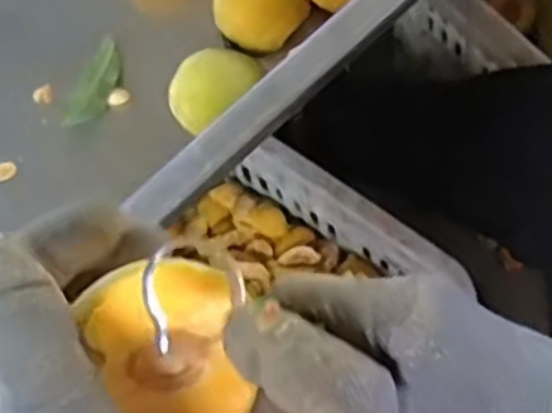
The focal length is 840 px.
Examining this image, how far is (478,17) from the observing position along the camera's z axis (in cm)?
65.5

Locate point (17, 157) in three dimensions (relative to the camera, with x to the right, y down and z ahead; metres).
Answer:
(-0.152, -0.028, 0.530)

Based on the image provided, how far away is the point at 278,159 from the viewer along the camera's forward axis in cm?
64.1

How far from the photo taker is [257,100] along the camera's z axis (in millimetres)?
463

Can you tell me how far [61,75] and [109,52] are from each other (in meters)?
0.032

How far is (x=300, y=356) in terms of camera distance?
24.8 centimetres

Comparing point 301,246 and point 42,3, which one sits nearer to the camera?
point 42,3

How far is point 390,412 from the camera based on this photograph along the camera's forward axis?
246 mm

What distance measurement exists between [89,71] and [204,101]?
0.251 ft

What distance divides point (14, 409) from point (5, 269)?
0.128 ft

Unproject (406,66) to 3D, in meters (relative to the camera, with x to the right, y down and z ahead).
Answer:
(0.133, -0.142, 0.854)

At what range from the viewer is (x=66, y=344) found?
24.9 cm

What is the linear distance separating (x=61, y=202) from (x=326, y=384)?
0.310 m

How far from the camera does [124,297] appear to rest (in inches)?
10.21

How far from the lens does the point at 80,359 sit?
25.0 cm

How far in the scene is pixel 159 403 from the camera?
273 millimetres

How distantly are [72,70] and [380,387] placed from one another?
0.354m

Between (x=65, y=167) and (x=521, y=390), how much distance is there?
0.352 m

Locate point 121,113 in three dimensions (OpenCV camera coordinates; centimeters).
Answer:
(-9.0, -5.5, 52.5)
